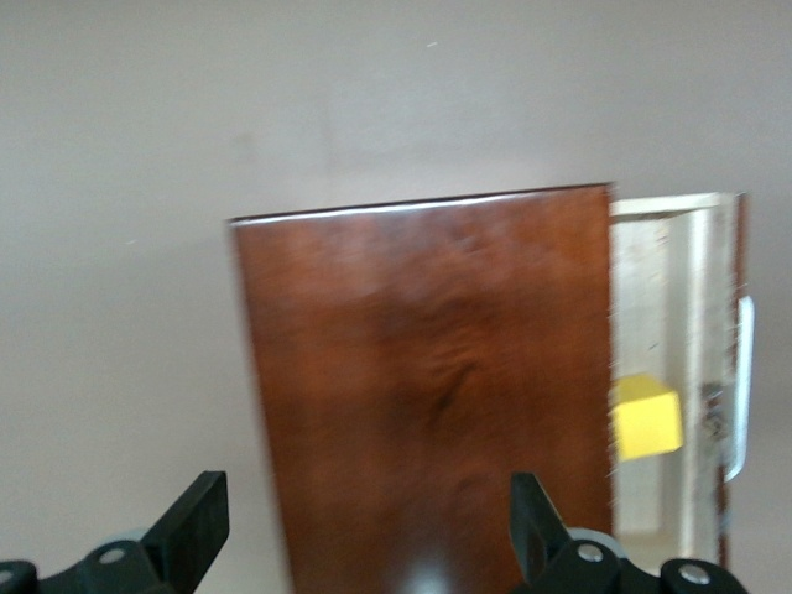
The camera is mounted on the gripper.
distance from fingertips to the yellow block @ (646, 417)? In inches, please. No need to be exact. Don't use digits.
Twelve inches.
